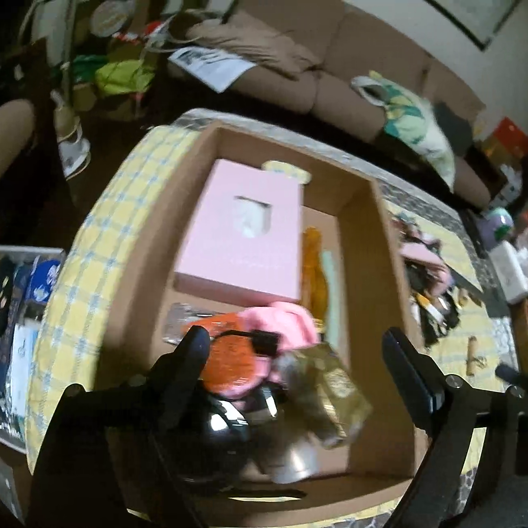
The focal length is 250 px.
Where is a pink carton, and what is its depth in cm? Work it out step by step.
Position in the image: (241, 236)
Opposite edges: (193, 213), (300, 242)
Apparent span = √((300 − 193)² + (242 − 213)²) = 111 px
Physical span ≈ 11.7 cm
Distance from the camera = focal length × physical span / apparent span = 250 × 11.7 / 111 = 26.4 cm
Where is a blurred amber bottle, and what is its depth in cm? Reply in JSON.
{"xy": [337, 390], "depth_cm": 16.4}
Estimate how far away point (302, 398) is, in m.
0.16
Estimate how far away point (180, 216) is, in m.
0.22
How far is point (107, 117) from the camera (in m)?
0.82
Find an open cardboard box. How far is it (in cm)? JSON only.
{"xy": [382, 260], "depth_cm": 26.0}
